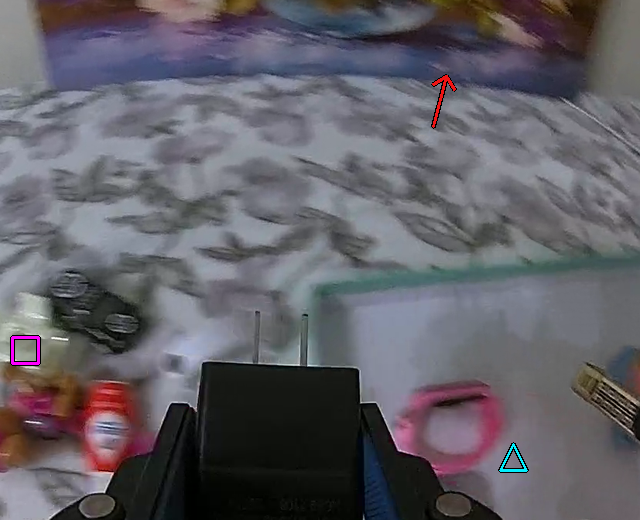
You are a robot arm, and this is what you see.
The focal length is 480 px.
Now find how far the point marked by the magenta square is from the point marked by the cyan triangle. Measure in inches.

11.7

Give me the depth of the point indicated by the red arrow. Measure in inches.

18.6

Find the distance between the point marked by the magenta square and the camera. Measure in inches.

9.3

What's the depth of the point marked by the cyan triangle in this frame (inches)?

9.9

